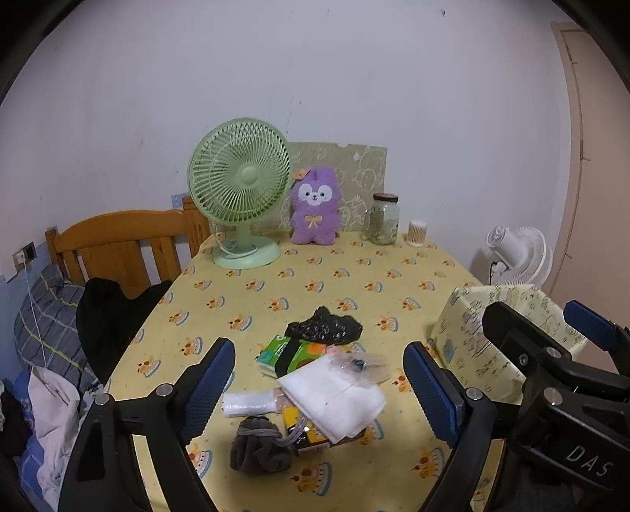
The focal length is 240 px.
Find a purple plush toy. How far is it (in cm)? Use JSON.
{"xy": [315, 194], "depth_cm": 61.9}
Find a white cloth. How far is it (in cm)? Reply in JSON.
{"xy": [342, 406], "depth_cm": 19.3}
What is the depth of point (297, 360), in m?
0.27
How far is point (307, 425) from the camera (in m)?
0.20
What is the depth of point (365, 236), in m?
0.72
